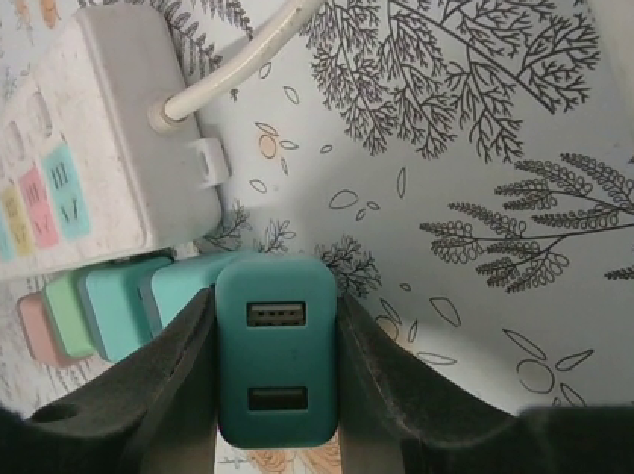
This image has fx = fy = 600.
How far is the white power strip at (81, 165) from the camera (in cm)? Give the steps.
Actual size ≈ 7.4 cm
Edge pixels: (44, 55), (113, 257)
Size in pixels = √((113 - 44)² + (257 - 55)²) = 213 px
Distance from the camera = focal length × actual size / size in pixels = 600 × 7.4 / 213 = 20.8 cm
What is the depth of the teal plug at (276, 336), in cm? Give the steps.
Actual size ≈ 4.0 cm
Edge pixels: (275, 256), (278, 447)
Size in pixels = √((278 - 275)² + (447 - 256)²) = 191 px
Distance from the camera = focal length × actual size / size in pixels = 600 × 4.0 / 191 = 12.6 cm
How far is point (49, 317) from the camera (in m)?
0.319
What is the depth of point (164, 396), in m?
0.083
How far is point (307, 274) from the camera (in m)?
0.126
